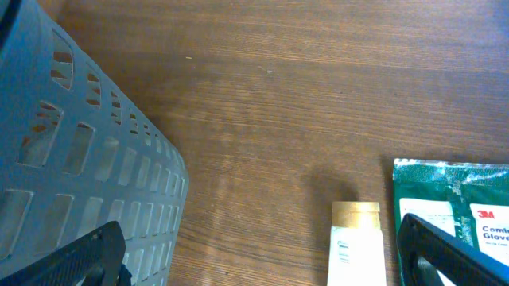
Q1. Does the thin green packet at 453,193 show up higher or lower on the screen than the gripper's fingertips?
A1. higher

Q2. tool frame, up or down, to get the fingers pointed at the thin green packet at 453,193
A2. down

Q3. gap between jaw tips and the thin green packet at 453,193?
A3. 286 millimeters

